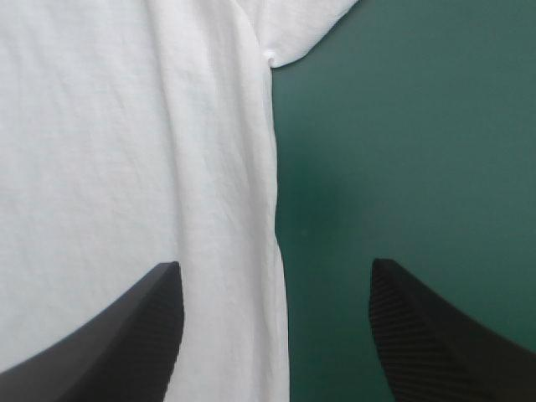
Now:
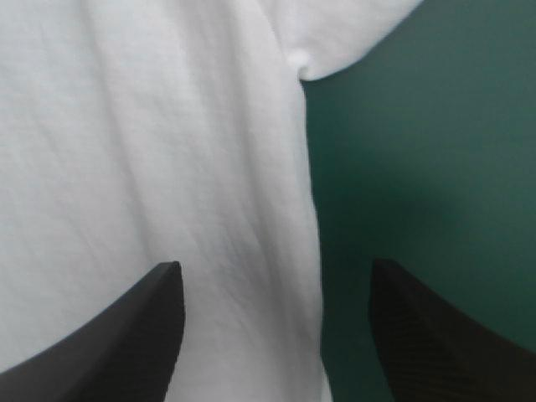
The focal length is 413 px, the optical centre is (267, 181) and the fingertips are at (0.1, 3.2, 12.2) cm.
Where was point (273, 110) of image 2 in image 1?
[254, 87]
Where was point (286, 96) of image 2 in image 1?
[261, 77]
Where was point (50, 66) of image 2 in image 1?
[125, 57]
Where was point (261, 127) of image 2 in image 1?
[247, 101]
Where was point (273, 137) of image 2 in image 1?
[254, 110]
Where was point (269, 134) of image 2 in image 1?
[252, 107]
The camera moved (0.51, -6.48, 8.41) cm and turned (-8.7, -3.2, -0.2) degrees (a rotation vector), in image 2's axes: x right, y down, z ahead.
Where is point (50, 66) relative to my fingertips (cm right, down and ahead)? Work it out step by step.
Same point in image 1: (125, 57)
Lens distortion: small
Corrected for the turn = (125, 57) rotated by (8.7, 3.2, 0.2) degrees = (143, -13)
Parallax in x = 143 − 50 = 93 px
Pixels from centre = 143 − 267 = -124 px
Depth = (focal length × move right − pixels from centre × move ahead) / parallax = (413 × 0.51 − (-124) × 8.41) / 93 = (210.63 − (-1042.84)) / 93 = 1253.47 / 93 = 13.5 cm
Right of the camera = (x − centre x) × depth / focal length = (50 − 267) × 13.5 / 413 = -7.1 cm
Down from the camera = (y − centre y) × depth / focal length = (66 − 181) × 13.5 / 413 = -3.8 cm
From the fingertips = (right, down, depth) − fingertips = (-7.1, -3.8, 13.5) − (0.1, 3.2, 12.2) = (-7.2, -7.0, 1.3) cm
Is that point where the fingertips would close? no
